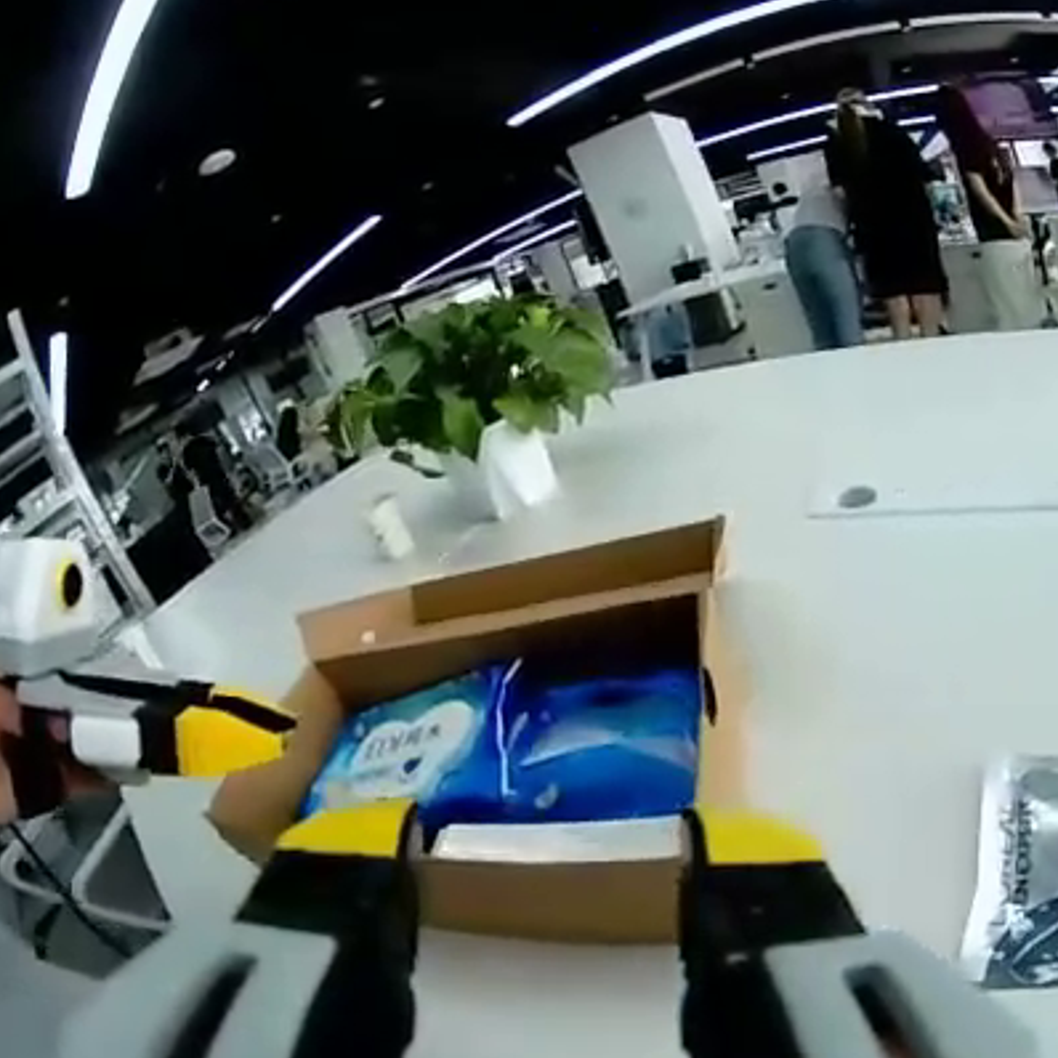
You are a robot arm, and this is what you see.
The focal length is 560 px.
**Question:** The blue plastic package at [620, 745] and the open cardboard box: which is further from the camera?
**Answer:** the open cardboard box

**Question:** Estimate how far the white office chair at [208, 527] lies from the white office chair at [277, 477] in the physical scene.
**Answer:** 121 cm

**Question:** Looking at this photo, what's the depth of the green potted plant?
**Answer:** 66 cm

